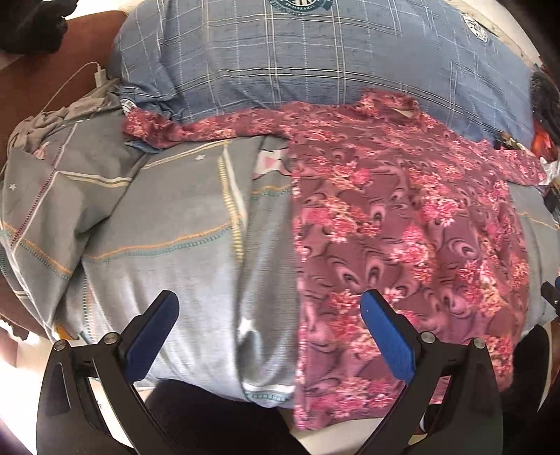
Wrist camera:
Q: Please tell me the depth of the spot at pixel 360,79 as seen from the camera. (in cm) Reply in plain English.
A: The camera is separated from the spot at pixel 360,79 by 36.1 cm.
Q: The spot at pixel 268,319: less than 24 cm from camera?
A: Yes.
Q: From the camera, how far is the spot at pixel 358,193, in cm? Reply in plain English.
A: The spot at pixel 358,193 lies at roughly 20.8 cm from the camera.
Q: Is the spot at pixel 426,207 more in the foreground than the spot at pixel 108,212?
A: Yes.
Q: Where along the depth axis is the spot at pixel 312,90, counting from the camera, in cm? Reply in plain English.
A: From the look of it, the spot at pixel 312,90 is 39.5 cm from the camera.
